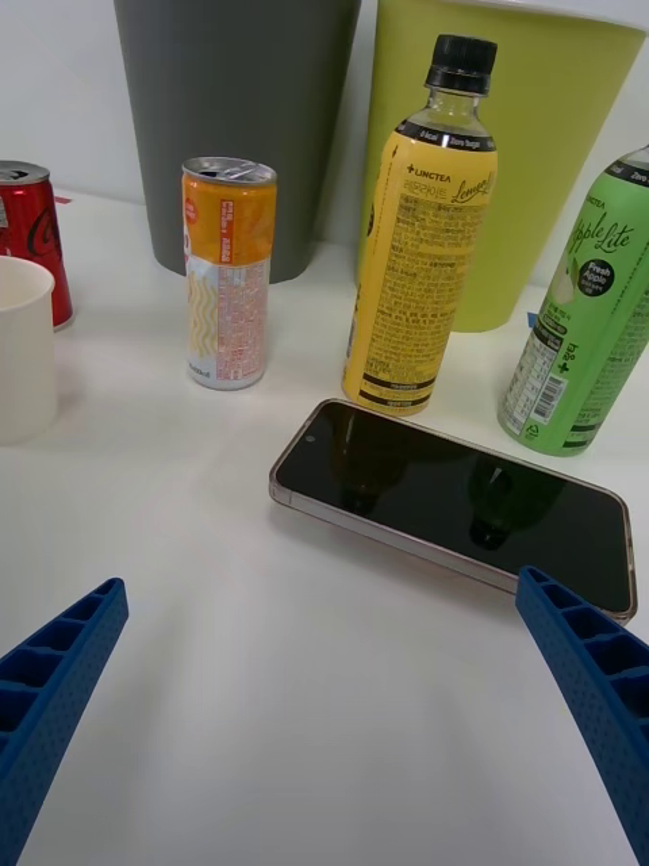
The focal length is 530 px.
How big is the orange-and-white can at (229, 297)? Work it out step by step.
True span ≈ 13.8 cm
Edges: (229, 158), (229, 389)
Span in the image = 389 − 158 = 231 px
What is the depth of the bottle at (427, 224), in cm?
29.0
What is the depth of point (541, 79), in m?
0.350
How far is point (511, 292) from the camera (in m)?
0.473
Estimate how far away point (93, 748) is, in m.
0.179
